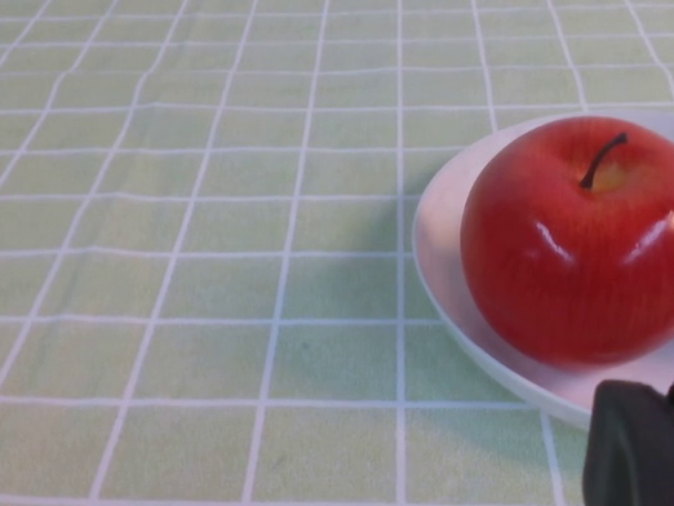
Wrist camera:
<question>As seen in the photo, which lies farther from the camera: the spot at pixel 448,5 or the spot at pixel 641,471?</question>
<answer>the spot at pixel 448,5</answer>
<question>depth from camera for the spot at pixel 628,496
Roughly is fine. Write numbers in words.</question>
<answer>eight centimetres</answer>
<question>Along the viewing direction, how far away is the spot at pixel 606,440? Roughly is fine. Write numbers in words.</question>
<answer>ten centimetres</answer>
<question>In this photo, does the spot at pixel 647,100 lie less than 30 centimetres from the point the shot was taken from? Answer yes or no.</question>
<answer>no</answer>
<question>what's the real distance the spot at pixel 14,307 to the spot at pixel 594,482
Roughly is fine. Write numbers in words.</question>
<answer>twenty-six centimetres</answer>
<question>Can you tell how far the spot at pixel 14,307 is from the camera? Roughly is fine. Write numbers in words.</question>
<answer>thirty-two centimetres</answer>
<question>Is the spot at pixel 594,482 less than 6 centimetres from the camera? Answer yes or no.</question>
<answer>no</answer>
